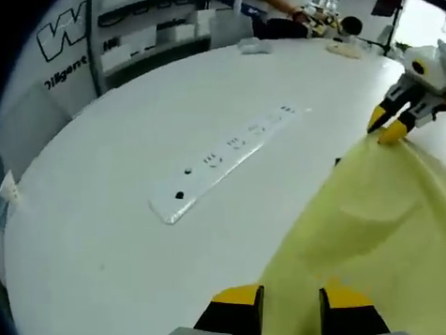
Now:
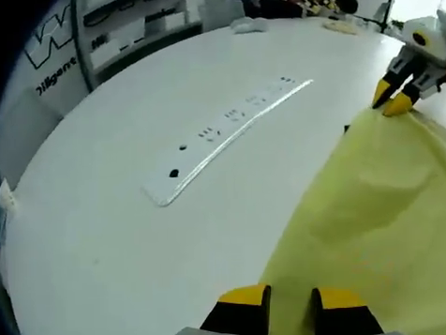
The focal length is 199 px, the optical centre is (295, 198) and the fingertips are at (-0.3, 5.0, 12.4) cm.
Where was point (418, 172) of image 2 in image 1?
[403, 202]
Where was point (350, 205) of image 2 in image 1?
[336, 234]
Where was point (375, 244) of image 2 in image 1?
[357, 269]
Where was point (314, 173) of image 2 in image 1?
[306, 201]
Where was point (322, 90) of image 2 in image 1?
[321, 117]
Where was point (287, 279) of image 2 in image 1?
[274, 297]
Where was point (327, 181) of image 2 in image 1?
[317, 210]
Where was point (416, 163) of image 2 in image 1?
[403, 194]
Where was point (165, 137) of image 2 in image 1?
[171, 158]
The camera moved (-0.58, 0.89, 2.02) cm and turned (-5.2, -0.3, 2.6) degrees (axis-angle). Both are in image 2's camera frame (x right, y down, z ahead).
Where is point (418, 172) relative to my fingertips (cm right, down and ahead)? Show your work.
Same point in image 1: (403, 202)
Lens distortion: too large to triangulate
Depth ~ 19.3 cm
Right of the camera ~ 13.9 cm
Down from the camera ~ -3.0 cm
Offset = (right, down, depth) - fingertips = (13.9, -3.0, 19.3) - (-0.3, 5.0, 12.4) = (14.2, -8.0, 6.9) cm
Between the fingers? no
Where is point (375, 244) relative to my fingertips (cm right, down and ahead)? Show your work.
Same point in image 1: (357, 269)
Lens distortion: small
Corrected for the turn = (357, 269) rotated by (5.2, 0.3, -2.6) degrees = (359, 247)
Shift in x = 359 - 375 = -16 px
Pixels from centre = 359 - 295 = 64 px
Depth = (focal length * move right - pixels from centre * move ahead) / shift = (199 * (-0.58) - 64 * 2.02) / (-16) = (-115.42 - 129.28) / (-16) = -244.7 / (-16) = 15.3 cm
Right of the camera ~ 6.6 cm
Down from the camera ~ 3.8 cm
Offset = (right, down, depth) - fingertips = (6.6, 3.8, 15.3) - (-0.3, 5.0, 12.4) = (6.9, -1.2, 2.9) cm
Between the fingers? no
